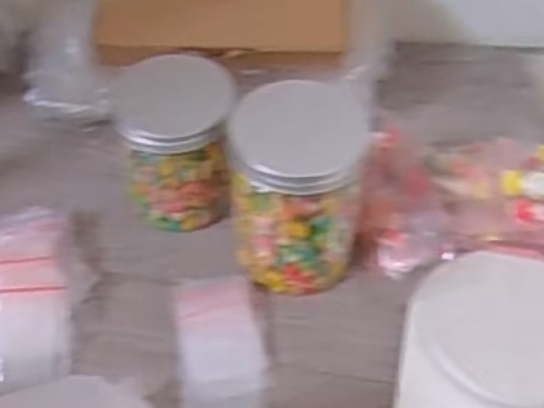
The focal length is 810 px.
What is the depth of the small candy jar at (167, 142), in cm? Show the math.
Edge pixels: (174, 54), (174, 231)
True size ~ 13.2 cm
Size in the image = 231 - 54 = 177 px
Distance = focal length * true size / size in the image = 810 * 13.2 / 177 = 60.4 cm
